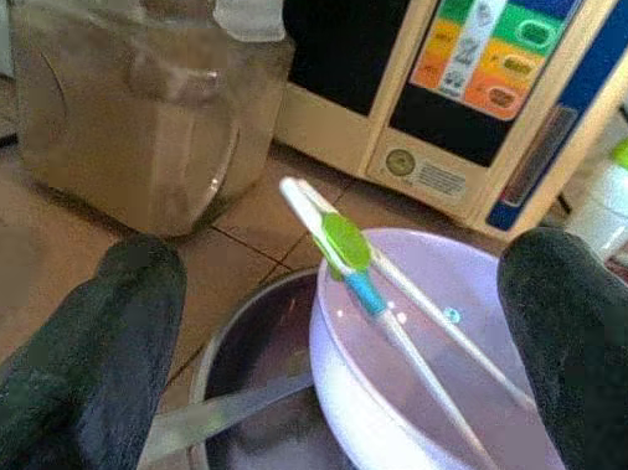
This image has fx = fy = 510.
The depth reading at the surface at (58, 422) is 5.6 cm.
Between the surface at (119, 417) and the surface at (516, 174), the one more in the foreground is the surface at (119, 417).
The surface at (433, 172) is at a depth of 33.4 cm.
